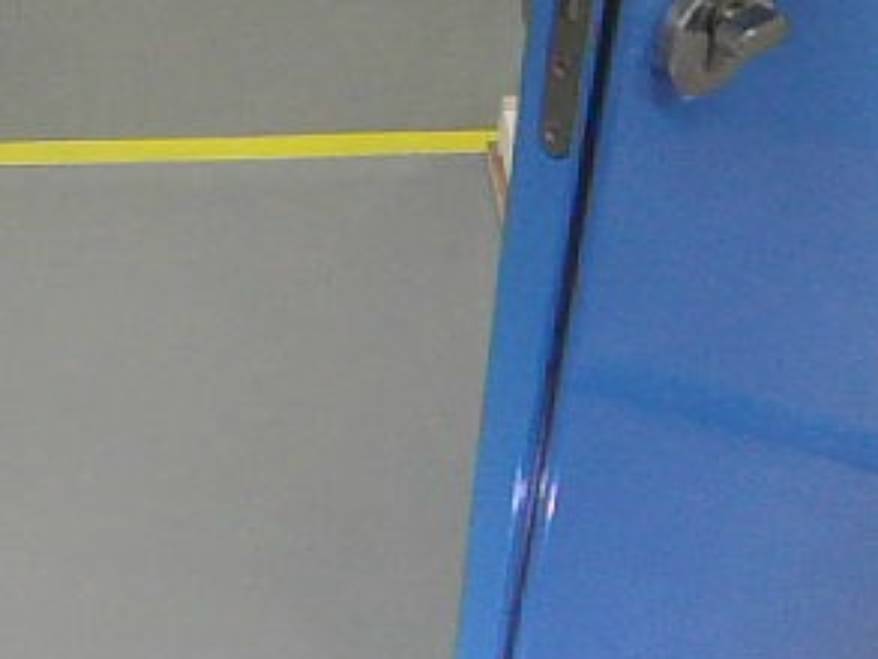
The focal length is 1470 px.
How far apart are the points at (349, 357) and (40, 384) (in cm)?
38.9
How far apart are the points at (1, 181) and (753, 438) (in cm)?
143.5
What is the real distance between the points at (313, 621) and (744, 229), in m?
0.909
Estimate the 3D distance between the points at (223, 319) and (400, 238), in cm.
28.5
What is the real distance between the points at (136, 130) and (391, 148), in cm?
37.8
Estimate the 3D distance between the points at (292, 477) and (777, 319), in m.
0.947
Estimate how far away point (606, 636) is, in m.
0.984
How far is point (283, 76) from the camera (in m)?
2.279
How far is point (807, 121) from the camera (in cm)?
72.8
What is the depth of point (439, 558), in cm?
166.3
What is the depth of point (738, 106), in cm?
68.0
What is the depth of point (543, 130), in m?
0.653
